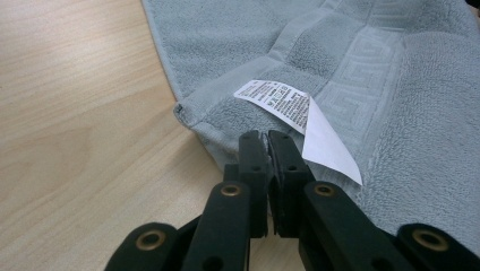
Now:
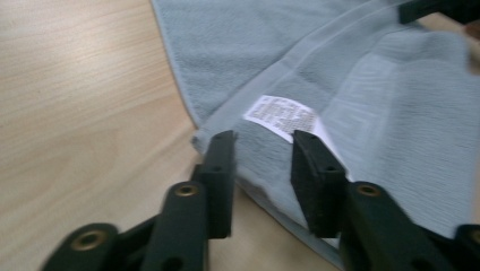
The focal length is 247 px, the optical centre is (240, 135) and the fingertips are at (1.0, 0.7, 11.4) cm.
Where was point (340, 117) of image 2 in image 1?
[335, 102]
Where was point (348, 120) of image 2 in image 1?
[344, 103]
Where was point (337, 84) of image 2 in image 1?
[333, 65]
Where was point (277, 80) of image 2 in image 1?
[267, 69]
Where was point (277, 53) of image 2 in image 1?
[273, 35]
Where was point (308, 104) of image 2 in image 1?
[301, 88]
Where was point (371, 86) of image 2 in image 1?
[370, 66]
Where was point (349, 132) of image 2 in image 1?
[345, 116]
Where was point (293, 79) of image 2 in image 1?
[283, 68]
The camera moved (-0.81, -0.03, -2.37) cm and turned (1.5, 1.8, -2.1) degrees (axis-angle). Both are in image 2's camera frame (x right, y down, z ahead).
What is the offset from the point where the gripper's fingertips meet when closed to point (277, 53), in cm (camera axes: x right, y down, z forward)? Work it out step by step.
Same point in image 1: (273, 35)
Lens distortion: small
With the camera's turn undone = (273, 35) rotated by (-1.5, -1.8, 2.1) degrees = (268, 44)
Parallax in x = 268 - 277 = -9 px, too small to triangulate
Depth ≈ 23.6 cm
Right of the camera = (x - centre x) × depth / focal length = (277 - 240) × 23.6 / 247 = 3.5 cm
Down from the camera = (y - centre y) × depth / focal length = (53 - 135) × 23.6 / 247 = -7.8 cm
From the fingertips = (right, down, depth) - fingertips = (3.5, -7.8, 23.6) - (1.0, 0.7, 11.4) = (2.5, -8.5, 12.2) cm
Would closing now pinch that exact spot? no
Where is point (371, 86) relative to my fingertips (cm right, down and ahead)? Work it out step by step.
Same point in image 1: (370, 66)
Lens distortion: small
With the camera's turn undone = (370, 66) rotated by (-1.5, -1.8, 2.1) degrees = (362, 79)
Parallax in x = 362 - 371 = -9 px, too small to triangulate
Depth ≈ 22.7 cm
Right of the camera ≈ 12.2 cm
Down from the camera ≈ -4.6 cm
From the fingertips = (right, down, depth) - fingertips = (12.2, -4.6, 22.7) - (1.0, 0.7, 11.4) = (11.2, -5.3, 11.3) cm
Would closing now pinch that exact spot? no
